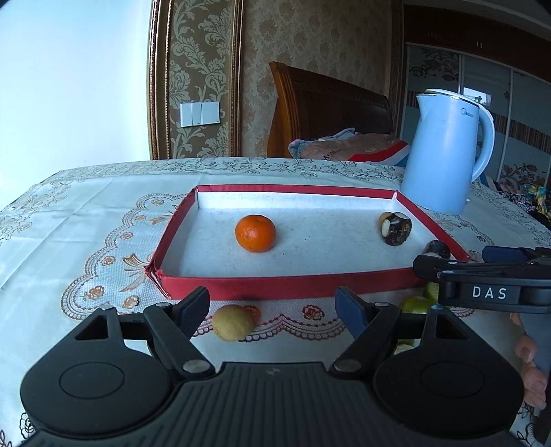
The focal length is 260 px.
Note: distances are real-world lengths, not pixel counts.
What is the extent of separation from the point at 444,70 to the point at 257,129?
3.191 meters

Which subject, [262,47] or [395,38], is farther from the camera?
[395,38]

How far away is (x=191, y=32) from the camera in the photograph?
0.709 meters

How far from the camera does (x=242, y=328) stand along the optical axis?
0.169 metres

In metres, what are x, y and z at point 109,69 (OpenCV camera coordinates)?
(-0.535, -0.522, 0.600)

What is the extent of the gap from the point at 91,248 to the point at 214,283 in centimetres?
19.1

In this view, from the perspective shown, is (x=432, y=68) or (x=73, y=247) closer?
(x=73, y=247)

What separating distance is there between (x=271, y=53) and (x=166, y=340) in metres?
1.375

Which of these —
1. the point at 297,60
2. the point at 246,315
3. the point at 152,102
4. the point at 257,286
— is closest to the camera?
the point at 246,315

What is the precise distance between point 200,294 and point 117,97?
0.862m

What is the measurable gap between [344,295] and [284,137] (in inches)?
47.17

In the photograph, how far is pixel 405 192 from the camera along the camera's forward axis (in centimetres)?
47.7

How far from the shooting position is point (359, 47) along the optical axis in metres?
1.667

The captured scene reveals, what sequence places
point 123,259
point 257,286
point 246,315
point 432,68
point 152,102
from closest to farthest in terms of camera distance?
point 246,315
point 257,286
point 123,259
point 152,102
point 432,68

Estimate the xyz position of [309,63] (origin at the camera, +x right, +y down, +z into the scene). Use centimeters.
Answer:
(22.4, -100.1, 131.7)

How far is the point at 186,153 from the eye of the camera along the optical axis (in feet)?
3.037

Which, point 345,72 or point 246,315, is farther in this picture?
point 345,72

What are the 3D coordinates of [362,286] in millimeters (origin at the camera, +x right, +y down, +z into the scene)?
(81, 52, 219)

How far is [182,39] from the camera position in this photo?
70.0cm

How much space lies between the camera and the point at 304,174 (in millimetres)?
538

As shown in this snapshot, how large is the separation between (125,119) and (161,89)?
0.159 m

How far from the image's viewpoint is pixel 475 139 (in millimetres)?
364

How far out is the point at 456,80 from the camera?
2391 millimetres
